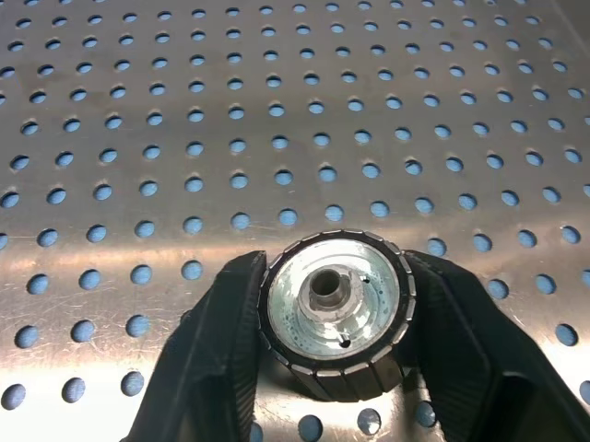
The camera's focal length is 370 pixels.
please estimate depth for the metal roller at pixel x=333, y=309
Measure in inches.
3.4 inches.

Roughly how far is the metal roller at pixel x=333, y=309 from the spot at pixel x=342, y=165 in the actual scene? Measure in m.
It comes to 0.070 meters.

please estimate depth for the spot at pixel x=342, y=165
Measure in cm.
It's roughly 14.1 centimeters from the lens.

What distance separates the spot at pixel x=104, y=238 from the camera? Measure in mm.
About 123 millimeters.

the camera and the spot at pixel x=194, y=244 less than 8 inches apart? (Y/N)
Y.

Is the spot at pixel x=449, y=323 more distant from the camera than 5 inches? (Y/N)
N.

